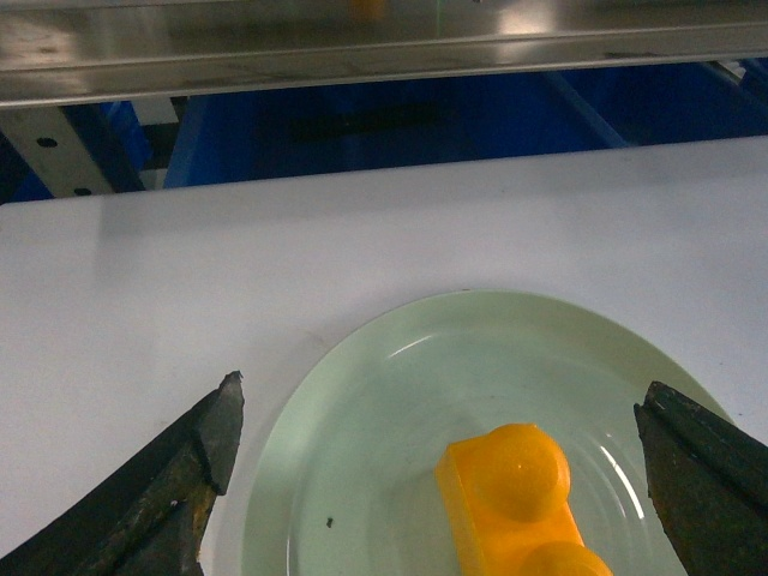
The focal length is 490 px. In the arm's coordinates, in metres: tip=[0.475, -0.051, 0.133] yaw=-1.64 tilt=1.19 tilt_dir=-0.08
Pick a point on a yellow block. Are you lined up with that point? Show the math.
Yellow block: pixel (517, 497)
Going straight down, the gripper lands at: (419, 518)
Gap right in the image: about 0.025 m
Gap up in the image: about -0.007 m (measured parallel to the ground, though from here the point appears above the landing spot)
Image right, in the arm's axes = (cos(yaw), sin(yaw)) = (cos(-1.64), sin(-1.64)) = (-0.069, -0.998)
Image up, in the arm's axes = (-sin(yaw), cos(yaw)) = (0.998, -0.069)
Move = gap right * image right + gap up * image up = 0.025 * (-0.069, -0.998) + (-0.007) * (0.998, -0.069) = (-0.009, -0.024) m
New position = tip + move = (0.475, -0.051) + (-0.009, -0.024) = (0.466, -0.075) m
Length of the move = sqrt((-0.009)^2 + (-0.024)^2) = 0.026 m
Lined up (within 0.02 m)? 0.026 >= 0.02, so no
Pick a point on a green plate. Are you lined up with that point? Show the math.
Green plate: pixel (360, 420)
Going straight down, the gripper lands at: (419, 518)
Gap right in the image: about -0.022 m
Gap up in the image: about 0.036 m
Image right, in the arm's axes = (cos(yaw), sin(yaw)) = (cos(-1.64), sin(-1.64)) = (-0.069, -0.998)
Image up, in the arm's axes = (-sin(yaw), cos(yaw)) = (0.998, -0.069)
Move = gap right * image right + gap up * image up = -0.022 * (-0.069, -0.998) + 0.036 * (0.998, -0.069) = (0.037, 0.019) m
New position = tip + move = (0.475, -0.051) + (0.037, 0.019) = (0.512, -0.032) m
Length of the move = sqrt(0.037^2 + 0.019^2) = 0.042 m
Lined up (within 0.02 m)? 0.042 >= 0.02, so no
